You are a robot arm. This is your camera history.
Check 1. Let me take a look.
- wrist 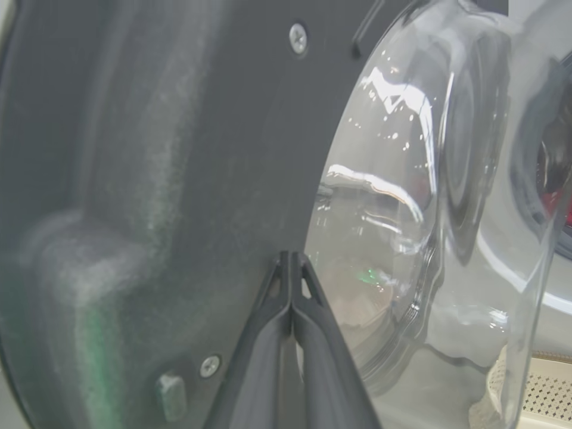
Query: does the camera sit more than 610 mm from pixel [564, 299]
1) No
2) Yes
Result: 1
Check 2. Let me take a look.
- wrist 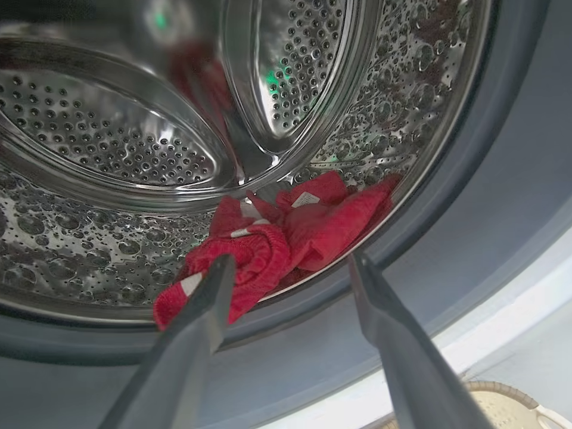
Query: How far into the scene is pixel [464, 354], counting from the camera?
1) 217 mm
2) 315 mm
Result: 1
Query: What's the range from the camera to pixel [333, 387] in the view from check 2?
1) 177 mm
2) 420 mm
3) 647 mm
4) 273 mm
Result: 1
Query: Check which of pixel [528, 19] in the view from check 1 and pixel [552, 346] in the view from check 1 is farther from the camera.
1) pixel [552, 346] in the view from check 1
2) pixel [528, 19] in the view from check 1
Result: 1
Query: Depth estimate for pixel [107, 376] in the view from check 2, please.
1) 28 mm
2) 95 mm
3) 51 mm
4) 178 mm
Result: 4
